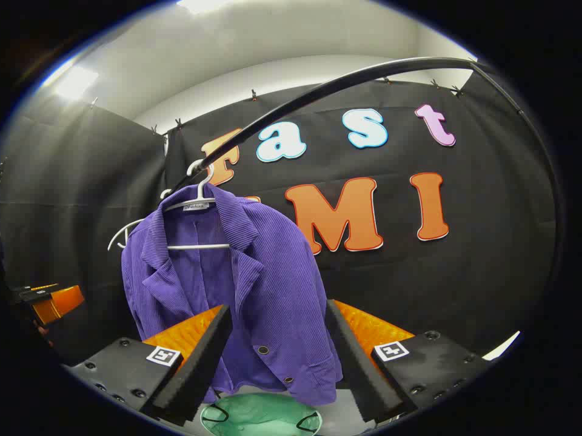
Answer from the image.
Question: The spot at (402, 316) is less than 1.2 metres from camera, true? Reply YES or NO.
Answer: YES

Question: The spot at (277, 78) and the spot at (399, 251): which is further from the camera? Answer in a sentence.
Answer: Of the spot at (277, 78) and the spot at (399, 251), the one with the larger depth is the spot at (277, 78).

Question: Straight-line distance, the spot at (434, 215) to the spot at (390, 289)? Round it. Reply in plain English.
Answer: Straight-line distance, the spot at (434, 215) to the spot at (390, 289): 0.40 metres.

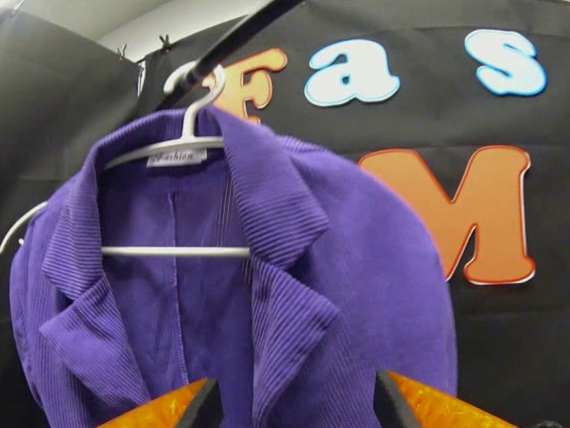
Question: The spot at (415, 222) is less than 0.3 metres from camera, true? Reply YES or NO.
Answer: YES

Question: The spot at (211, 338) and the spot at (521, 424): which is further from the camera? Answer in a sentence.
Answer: Of the spot at (211, 338) and the spot at (521, 424), the one with the larger depth is the spot at (521, 424).

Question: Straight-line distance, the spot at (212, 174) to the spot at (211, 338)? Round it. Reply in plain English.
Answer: Straight-line distance, the spot at (212, 174) to the spot at (211, 338): 0.16 metres.

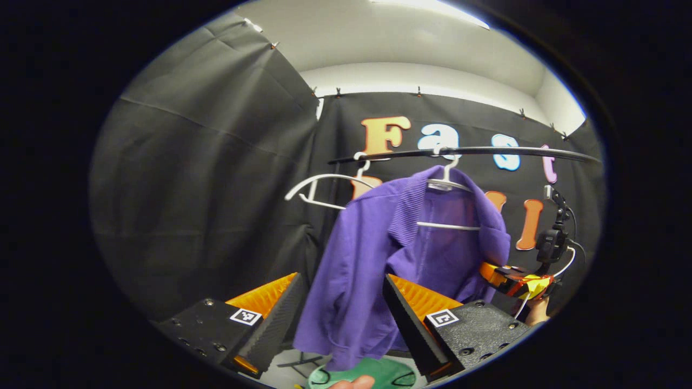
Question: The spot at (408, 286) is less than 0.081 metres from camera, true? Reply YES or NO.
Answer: NO

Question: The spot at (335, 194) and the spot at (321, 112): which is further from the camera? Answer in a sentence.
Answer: Of the spot at (335, 194) and the spot at (321, 112), the one with the larger depth is the spot at (321, 112).

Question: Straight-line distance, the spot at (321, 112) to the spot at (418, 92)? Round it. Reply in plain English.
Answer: Straight-line distance, the spot at (321, 112) to the spot at (418, 92): 0.72 metres.

